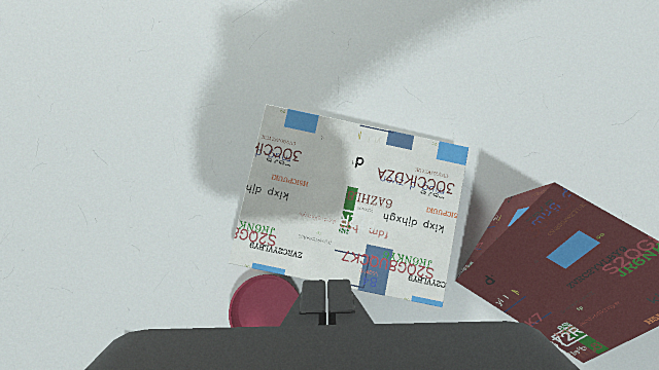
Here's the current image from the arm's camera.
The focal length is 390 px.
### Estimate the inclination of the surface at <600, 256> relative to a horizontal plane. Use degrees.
47°

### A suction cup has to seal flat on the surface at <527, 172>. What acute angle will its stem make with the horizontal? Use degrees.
90°

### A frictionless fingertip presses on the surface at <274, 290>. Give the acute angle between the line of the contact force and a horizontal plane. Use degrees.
90°

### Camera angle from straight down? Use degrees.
10°

